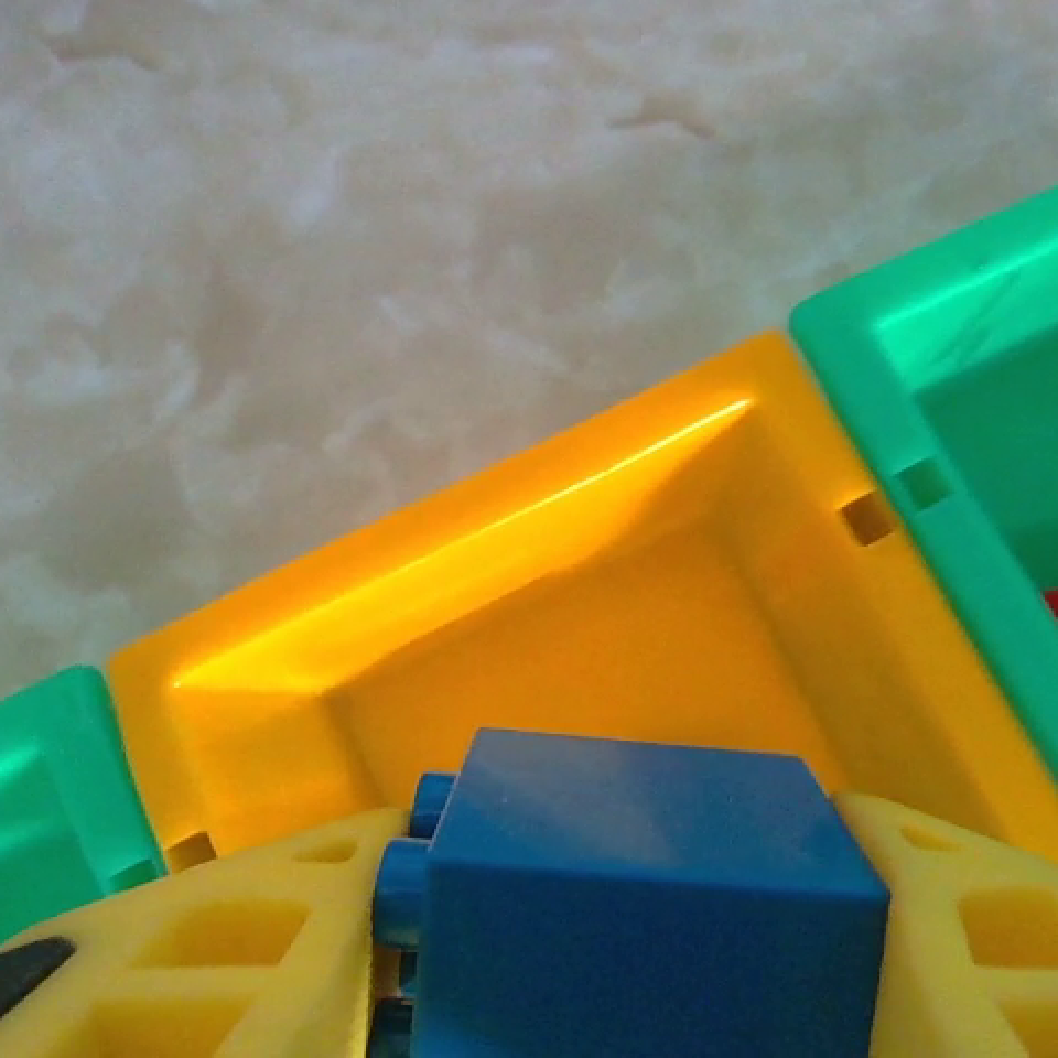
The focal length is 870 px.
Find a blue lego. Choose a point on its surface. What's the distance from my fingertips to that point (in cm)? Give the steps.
Where the fingertips would meet: pixel (614, 852), depth: about 9.4 cm
Blue lego: pixel (605, 898), depth: about 6.7 cm
Ahead = object depth - fingertip depth = 6.7 - 9.4 = -2.7 cm
Right of the fingertips: about -0.1 cm
Down from the fingertips: about -0.6 cm
Straight-line distance = sqrt(ahead^2 + right^2 + down^2) = sqrt((-2.7)^2 + (-0.1)^2 + (-0.6)^2) = 2.8 cm
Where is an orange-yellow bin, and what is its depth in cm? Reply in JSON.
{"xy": [693, 571], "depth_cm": 20.8}
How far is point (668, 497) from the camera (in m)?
0.169
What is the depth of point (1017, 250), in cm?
13.9
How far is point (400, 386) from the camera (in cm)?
22.2
